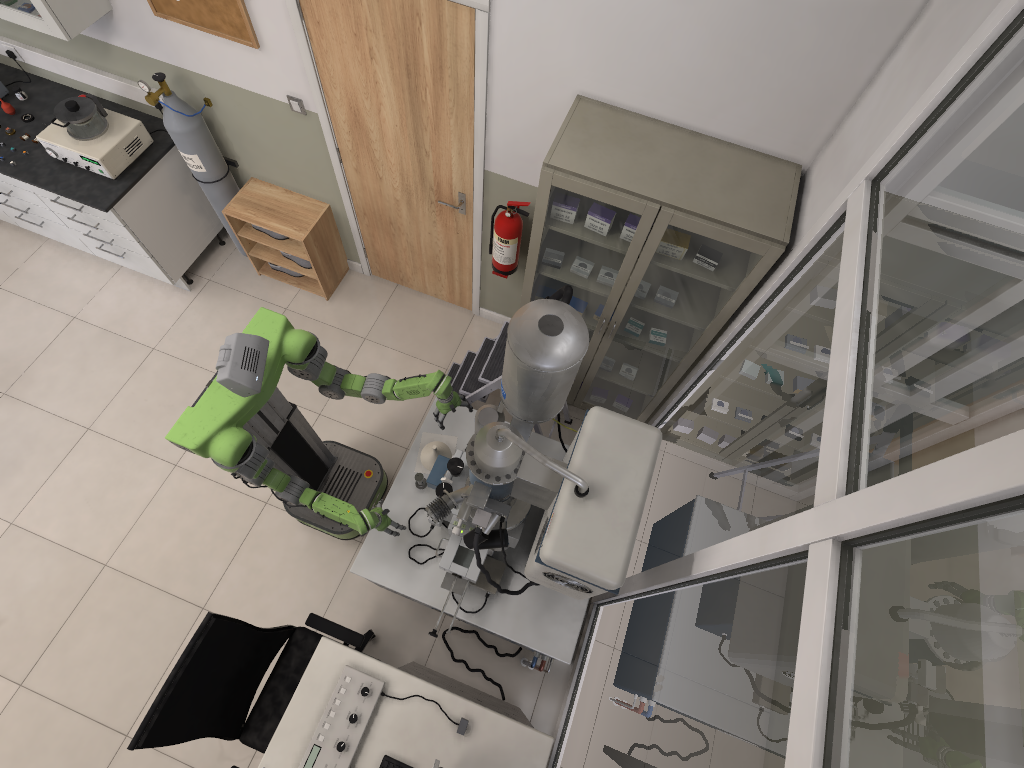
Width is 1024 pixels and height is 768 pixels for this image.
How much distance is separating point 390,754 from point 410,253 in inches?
104.60

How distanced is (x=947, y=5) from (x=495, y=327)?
269.6 cm

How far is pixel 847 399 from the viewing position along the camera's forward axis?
1.114 meters

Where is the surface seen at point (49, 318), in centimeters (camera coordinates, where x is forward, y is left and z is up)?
(343.6, 305.0, 43.2)

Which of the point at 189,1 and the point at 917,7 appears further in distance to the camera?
the point at 189,1

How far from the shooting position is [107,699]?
2561 mm

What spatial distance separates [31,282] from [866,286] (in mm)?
4737

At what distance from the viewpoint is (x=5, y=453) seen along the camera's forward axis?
303.7cm

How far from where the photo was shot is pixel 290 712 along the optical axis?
196.1cm

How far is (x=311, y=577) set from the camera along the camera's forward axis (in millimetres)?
2870

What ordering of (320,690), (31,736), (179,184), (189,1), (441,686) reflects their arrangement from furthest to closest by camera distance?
(179,184), (31,736), (189,1), (441,686), (320,690)

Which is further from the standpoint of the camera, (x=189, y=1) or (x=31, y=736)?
(x=31, y=736)

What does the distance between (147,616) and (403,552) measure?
5.224ft

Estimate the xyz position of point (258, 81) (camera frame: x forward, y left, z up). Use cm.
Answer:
(259.8, 126.4, 150.8)

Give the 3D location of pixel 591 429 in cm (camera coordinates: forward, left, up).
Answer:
(156.7, -23.9, -13.7)

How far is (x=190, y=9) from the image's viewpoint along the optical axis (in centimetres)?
235.8

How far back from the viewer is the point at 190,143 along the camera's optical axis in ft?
9.496

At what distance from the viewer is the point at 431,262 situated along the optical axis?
337.7cm

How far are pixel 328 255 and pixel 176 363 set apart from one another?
47.08 inches

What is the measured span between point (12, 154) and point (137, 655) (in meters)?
2.820

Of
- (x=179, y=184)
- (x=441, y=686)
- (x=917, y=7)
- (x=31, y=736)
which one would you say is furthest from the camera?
(x=179, y=184)

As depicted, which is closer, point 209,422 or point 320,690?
point 209,422

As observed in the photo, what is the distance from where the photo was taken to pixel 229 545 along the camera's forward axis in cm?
291.0
